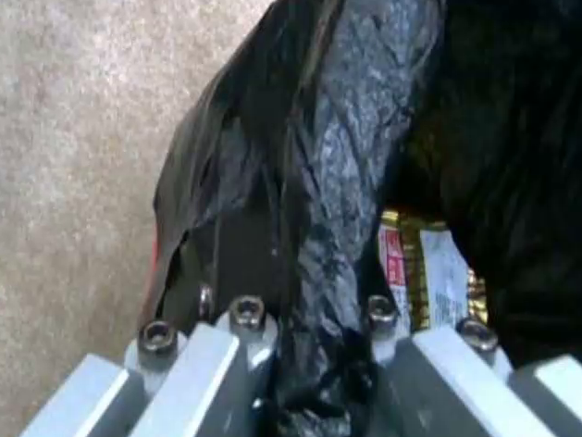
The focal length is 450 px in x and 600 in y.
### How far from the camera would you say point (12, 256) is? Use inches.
That's 12.9 inches.

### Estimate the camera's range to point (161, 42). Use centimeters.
I'd say 48.1 centimeters.

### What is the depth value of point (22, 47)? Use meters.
Estimated at 0.387 meters.

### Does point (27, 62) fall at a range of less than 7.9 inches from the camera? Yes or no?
no

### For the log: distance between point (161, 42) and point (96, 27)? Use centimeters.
I'd say 7.0 centimeters.

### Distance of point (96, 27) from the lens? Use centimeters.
It's 44.0 centimeters away.

